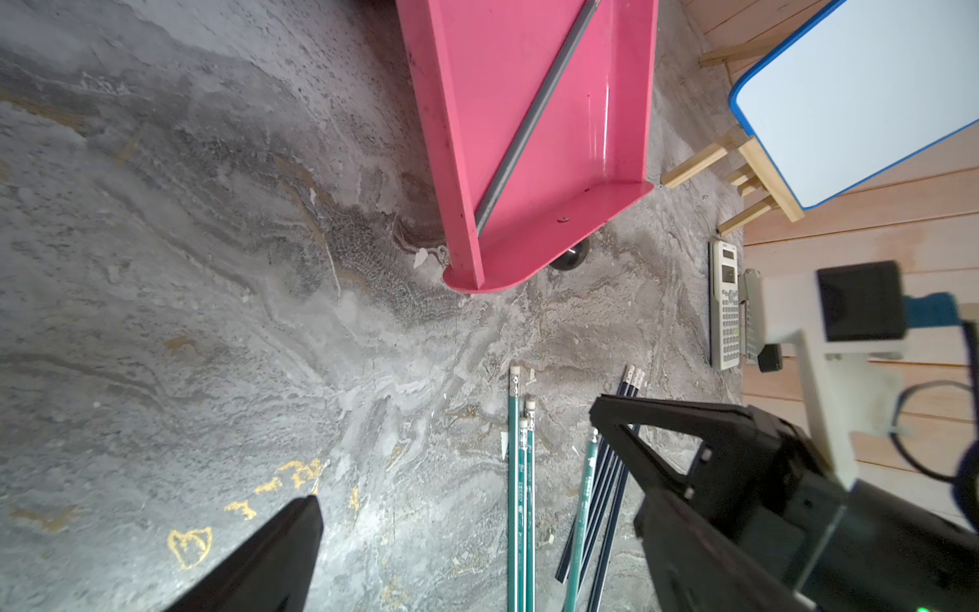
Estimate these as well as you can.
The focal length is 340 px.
In 3D, how far are the fingertips from the teal pencil located at (586, 495)? I need it in cm.
23.4
